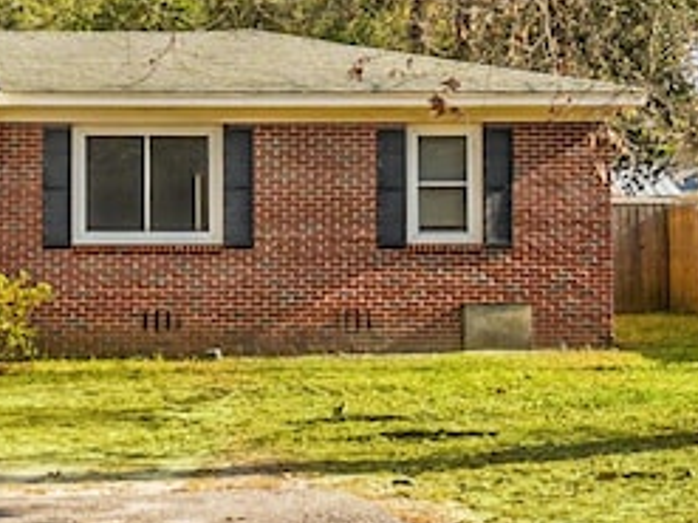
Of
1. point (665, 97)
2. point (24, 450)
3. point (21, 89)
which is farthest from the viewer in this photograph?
point (665, 97)

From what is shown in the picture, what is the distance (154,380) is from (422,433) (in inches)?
181

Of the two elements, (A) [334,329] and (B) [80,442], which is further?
(A) [334,329]

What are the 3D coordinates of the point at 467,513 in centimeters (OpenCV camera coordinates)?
(61, 131, 911)

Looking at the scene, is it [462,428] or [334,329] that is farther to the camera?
[334,329]

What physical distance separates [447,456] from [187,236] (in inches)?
313

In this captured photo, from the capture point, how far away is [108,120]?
1819cm

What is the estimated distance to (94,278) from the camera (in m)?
18.4

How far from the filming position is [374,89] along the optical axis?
60.2 ft

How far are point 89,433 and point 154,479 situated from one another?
2.19 meters

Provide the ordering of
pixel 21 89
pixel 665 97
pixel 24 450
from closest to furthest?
pixel 24 450 < pixel 21 89 < pixel 665 97

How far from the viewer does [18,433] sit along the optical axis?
12453 millimetres

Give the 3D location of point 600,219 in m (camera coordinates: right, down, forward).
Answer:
(2.76, -0.48, 19.21)

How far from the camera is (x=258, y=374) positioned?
54.3 ft

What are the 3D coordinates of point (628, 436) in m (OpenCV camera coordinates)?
(1.84, 1.15, 11.69)

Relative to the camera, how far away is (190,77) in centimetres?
1865

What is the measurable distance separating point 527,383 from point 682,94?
14.6 m

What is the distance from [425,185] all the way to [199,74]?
2792 mm

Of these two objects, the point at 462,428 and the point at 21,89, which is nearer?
the point at 462,428

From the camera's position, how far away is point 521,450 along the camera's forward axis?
11266 mm

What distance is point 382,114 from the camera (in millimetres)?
18548

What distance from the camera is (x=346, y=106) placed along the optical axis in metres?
18.3

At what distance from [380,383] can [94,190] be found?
4.50m
